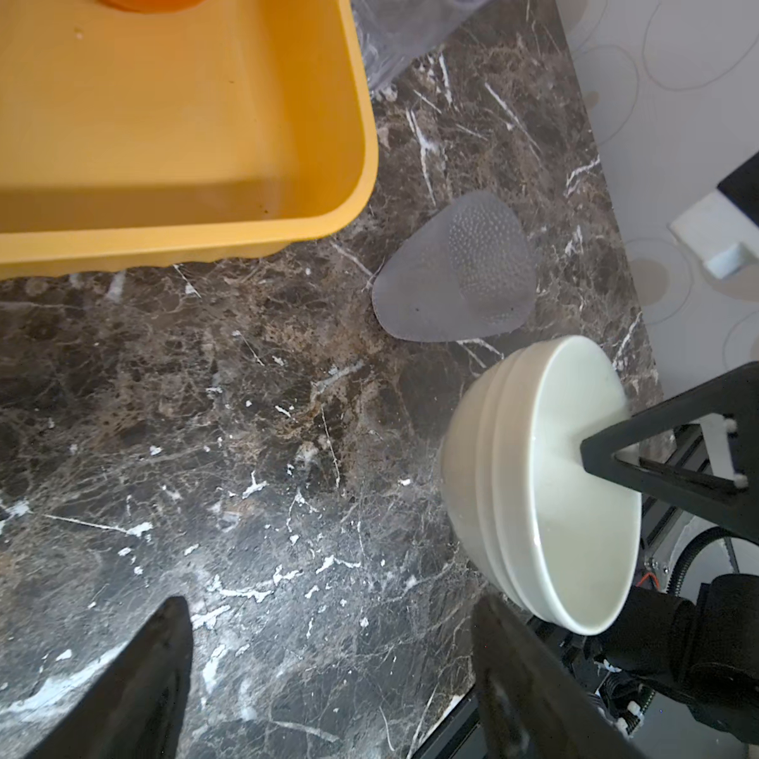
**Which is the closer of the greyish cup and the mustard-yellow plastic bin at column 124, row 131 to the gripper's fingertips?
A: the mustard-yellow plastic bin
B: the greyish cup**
B

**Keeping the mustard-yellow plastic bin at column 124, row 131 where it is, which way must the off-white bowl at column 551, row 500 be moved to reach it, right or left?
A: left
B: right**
A

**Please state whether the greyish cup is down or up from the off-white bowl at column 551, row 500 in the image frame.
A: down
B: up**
B

